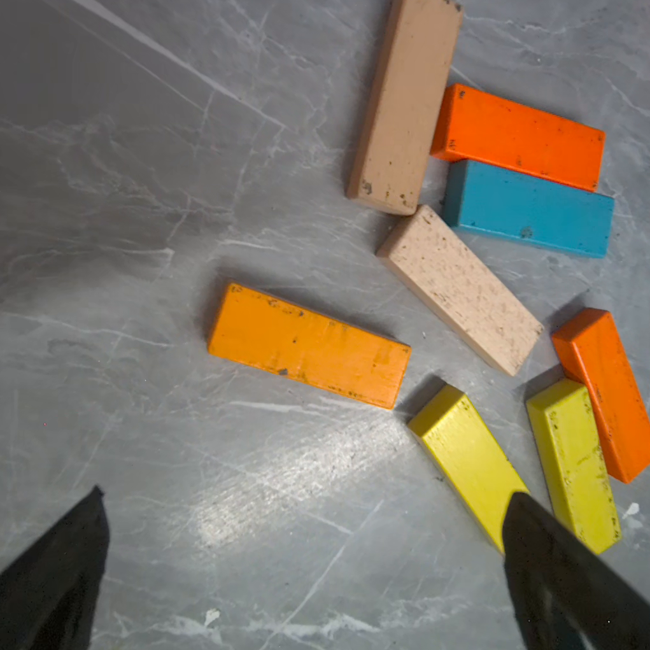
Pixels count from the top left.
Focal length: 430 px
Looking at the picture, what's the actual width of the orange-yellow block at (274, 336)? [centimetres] 2.8 centimetres
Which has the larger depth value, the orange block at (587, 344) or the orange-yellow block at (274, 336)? The orange block
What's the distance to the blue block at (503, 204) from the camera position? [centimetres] 19.9 centimetres
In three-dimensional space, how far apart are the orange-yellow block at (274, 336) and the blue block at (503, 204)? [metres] 0.121 metres
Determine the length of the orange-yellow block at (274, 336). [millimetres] 85 millimetres
